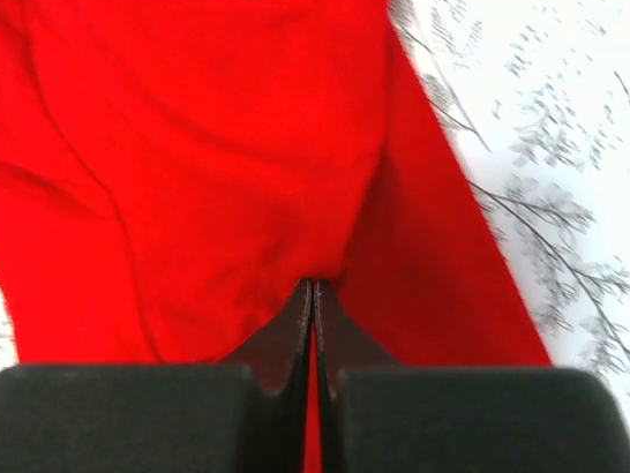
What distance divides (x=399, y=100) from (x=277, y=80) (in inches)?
1.80

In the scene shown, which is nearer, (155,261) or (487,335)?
(487,335)

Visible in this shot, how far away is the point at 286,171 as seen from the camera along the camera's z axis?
161mm

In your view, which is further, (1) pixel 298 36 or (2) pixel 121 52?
(2) pixel 121 52

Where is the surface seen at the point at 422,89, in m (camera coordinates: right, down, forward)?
(0.036, -0.050, 0.151)

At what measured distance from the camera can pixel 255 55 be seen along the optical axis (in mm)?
167

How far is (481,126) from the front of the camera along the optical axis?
0.148m

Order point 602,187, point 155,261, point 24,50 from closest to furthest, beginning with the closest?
point 602,187 < point 155,261 < point 24,50

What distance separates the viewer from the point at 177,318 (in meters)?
0.176

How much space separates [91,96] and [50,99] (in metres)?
0.022

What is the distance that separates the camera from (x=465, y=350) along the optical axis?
14.2 centimetres

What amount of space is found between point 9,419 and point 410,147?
0.136 m

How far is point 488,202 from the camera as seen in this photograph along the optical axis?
14.7 cm

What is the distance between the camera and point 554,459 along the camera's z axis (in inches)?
1.20

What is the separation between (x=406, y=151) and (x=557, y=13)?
0.063 metres

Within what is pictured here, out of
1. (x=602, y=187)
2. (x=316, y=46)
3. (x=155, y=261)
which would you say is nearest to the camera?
(x=602, y=187)

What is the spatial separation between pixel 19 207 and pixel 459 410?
22.9cm

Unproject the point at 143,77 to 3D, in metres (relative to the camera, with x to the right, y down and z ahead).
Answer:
(-0.069, -0.064, 0.180)

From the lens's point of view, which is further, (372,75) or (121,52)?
(121,52)

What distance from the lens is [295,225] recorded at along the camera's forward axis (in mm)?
159

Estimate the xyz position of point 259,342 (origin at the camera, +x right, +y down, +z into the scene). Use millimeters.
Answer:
(-11, 21, 92)

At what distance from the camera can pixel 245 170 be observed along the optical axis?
6.56 inches
